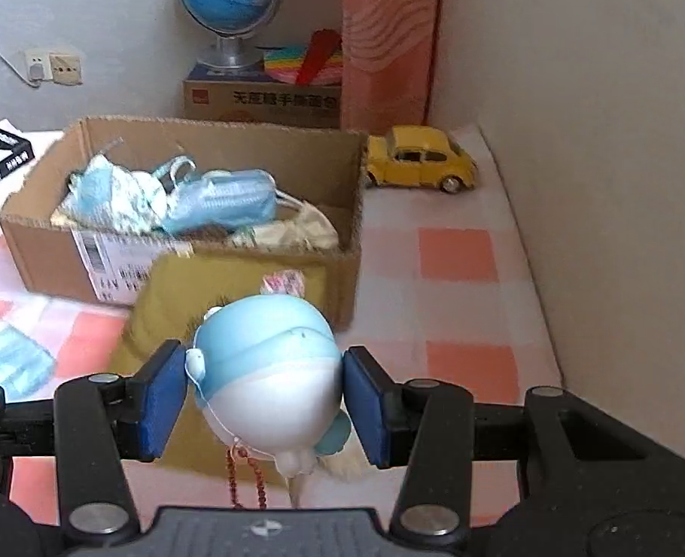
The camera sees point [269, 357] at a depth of 13 centimetres.
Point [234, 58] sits 111 centimetres from the camera.
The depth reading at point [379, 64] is 84 centimetres.
